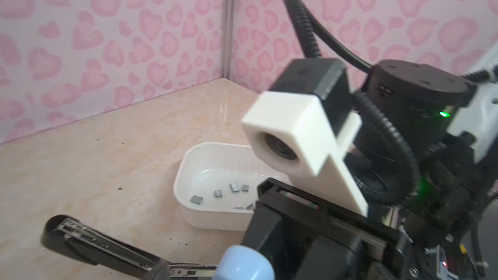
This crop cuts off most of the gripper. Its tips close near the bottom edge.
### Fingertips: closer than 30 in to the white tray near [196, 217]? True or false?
true

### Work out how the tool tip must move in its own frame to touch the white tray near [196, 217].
left by 4.1 in; down by 6.4 in; forward by 8.2 in

